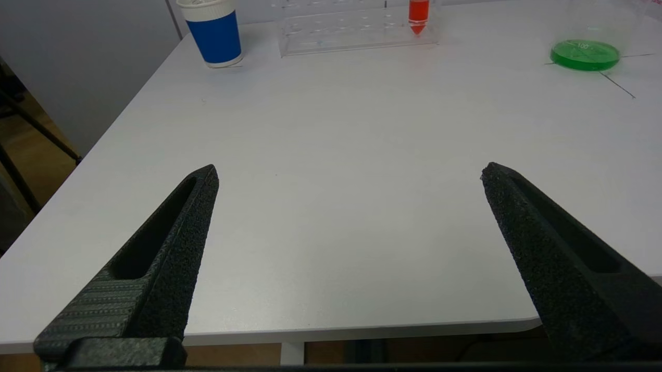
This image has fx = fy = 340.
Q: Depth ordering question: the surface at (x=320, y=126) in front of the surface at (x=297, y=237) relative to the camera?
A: no
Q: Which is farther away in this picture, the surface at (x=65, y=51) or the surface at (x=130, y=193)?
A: the surface at (x=65, y=51)
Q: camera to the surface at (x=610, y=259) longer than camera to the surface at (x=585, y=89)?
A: no
